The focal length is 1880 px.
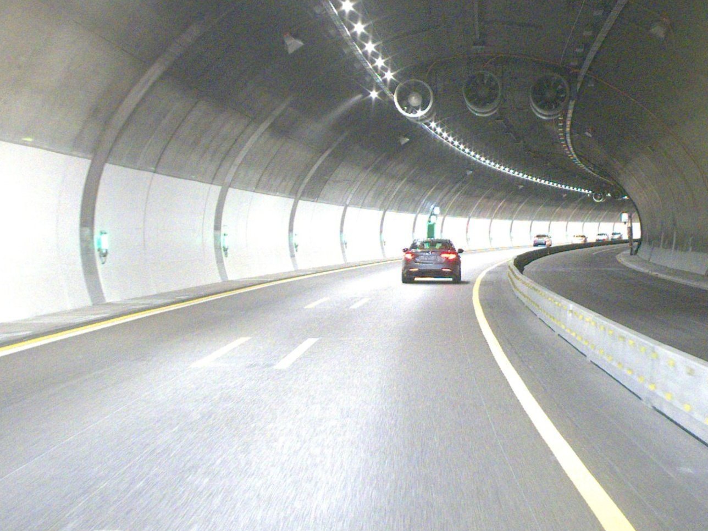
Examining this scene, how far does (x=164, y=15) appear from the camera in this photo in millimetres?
35220

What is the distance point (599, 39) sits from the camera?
196 ft

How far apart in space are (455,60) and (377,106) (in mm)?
5793

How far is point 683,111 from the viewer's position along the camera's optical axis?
66.2m

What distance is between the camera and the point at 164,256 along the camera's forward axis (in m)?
47.0

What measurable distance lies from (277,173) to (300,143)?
146 cm

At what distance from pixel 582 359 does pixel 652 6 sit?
27658 millimetres

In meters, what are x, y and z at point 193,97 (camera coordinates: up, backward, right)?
(3.93, -44.31, -3.77)

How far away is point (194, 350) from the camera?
23762mm

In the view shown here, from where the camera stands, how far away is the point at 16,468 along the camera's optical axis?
1210cm

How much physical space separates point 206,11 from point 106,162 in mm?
3892

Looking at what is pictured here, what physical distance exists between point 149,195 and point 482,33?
21111 millimetres

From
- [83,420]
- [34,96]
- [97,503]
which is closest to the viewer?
[97,503]

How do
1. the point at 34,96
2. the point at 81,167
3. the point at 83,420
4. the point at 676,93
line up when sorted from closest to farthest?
the point at 83,420
the point at 34,96
the point at 81,167
the point at 676,93

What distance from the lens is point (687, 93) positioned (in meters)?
60.6

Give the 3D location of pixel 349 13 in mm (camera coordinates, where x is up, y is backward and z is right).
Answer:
(6472, -48730, -124)

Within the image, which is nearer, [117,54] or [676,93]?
[117,54]

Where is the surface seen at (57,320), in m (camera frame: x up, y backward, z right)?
(-0.88, -30.24, -4.73)

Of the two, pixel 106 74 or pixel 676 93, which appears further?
pixel 676 93

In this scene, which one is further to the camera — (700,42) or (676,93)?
(676,93)

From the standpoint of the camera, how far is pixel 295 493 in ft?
35.8

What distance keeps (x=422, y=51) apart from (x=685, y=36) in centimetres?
1621

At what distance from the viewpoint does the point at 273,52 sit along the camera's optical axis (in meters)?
48.5
